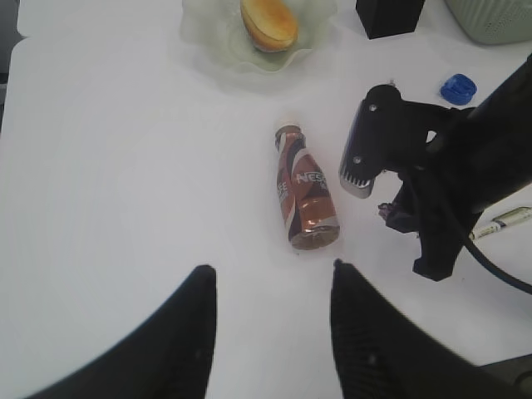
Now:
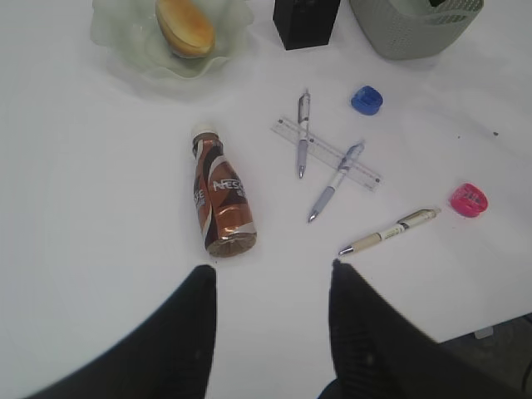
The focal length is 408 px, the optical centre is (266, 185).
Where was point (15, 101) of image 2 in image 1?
[114, 98]
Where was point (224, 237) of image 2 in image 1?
[307, 229]
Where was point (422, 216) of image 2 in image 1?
[522, 214]
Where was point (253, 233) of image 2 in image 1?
[337, 227]
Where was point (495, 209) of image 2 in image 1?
out of view
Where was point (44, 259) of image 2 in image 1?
[141, 244]
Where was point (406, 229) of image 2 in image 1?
[502, 227]
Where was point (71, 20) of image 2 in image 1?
[162, 20]
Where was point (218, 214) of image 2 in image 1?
[301, 207]
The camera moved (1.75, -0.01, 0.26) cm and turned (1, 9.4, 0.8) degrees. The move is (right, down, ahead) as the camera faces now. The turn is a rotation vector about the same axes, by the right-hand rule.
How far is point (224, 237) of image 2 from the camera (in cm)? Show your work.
Match in image 1: (307, 229)
Lens distortion: small
Without the rotation = (307, 229) rotated by (-1, -9.4, -0.8) degrees = (241, 236)
Parallax in x = 241 − 224 = 17 px
Pixels from centre = 241 − 266 = -25 px
Depth = (focal length × move right − pixels from centre × move ahead) ÷ parallax = (408 × 1.75 − (-25) × 0.26) ÷ 17 = (714 − (-6.5)) ÷ 17 = 720.5 ÷ 17 = 42.4 cm
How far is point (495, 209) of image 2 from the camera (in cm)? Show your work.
Match in image 1: out of view, so can't triangulate
Depth by eye ≈ 53.5 cm
